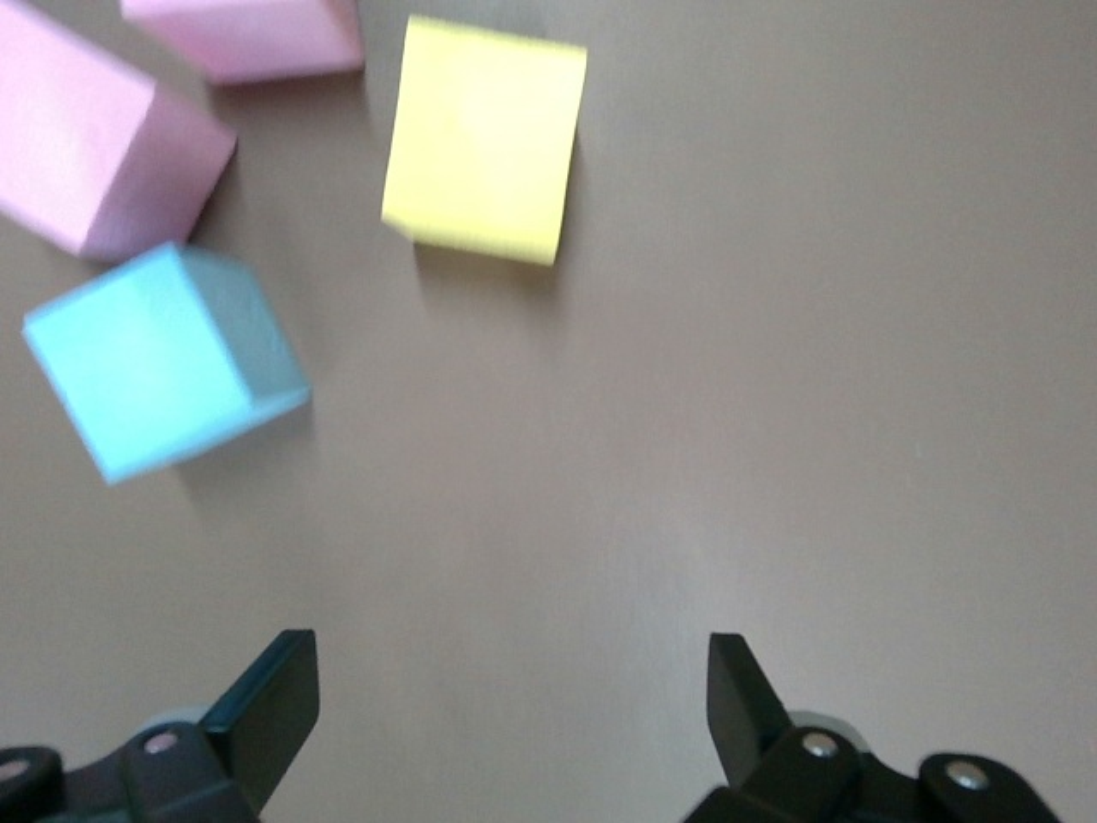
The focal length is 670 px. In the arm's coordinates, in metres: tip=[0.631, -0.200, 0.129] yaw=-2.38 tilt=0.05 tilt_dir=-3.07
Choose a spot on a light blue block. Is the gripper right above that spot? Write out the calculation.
Light blue block: pixel (163, 357)
Spot straight below the gripper: (519, 523)
Offset right in the image ≈ -0.119 m
Offset up in the image ≈ 0.078 m
Image right, in the arm's axes = (cos(yaw), sin(yaw)) = (cos(-2.38), sin(-2.38)) = (-0.724, -0.690)
Image up, in the arm's axes = (-sin(yaw), cos(yaw)) = (0.690, -0.724)
Move = offset right × image right + offset up × image up = -0.119 × (-0.724, -0.690) + 0.078 × (0.690, -0.724) = (0.140, 0.026) m
New position = tip + move = (0.631, -0.200) + (0.140, 0.026) = (0.771, -0.174) m
Distance to move = √(0.140² + 0.026²) = 0.142 m
Lined up (within 0.02 m)? 0.142 ≥ 0.02, so no
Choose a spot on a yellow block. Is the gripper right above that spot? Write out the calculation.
Yellow block: pixel (485, 138)
Spot straight below the gripper: (519, 523)
Offset right in the image ≈ -0.007 m
Offset up in the image ≈ 0.148 m
Image right, in the arm's axes = (cos(yaw), sin(yaw)) = (cos(-2.38), sin(-2.38)) = (-0.724, -0.690)
Image up, in the arm's axes = (-sin(yaw), cos(yaw)) = (0.690, -0.724)
Move = offset right × image right + offset up × image up = -0.007 × (-0.724, -0.690) + 0.148 × (0.690, -0.724) = (0.107, -0.102) m
New position = tip + move = (0.631, -0.200) + (0.107, -0.102) = (0.738, -0.302) m
Distance to move = √(0.107² + (-0.102)²) = 0.148 m
Lined up (within 0.02 m)? 0.148 ≥ 0.02, so no
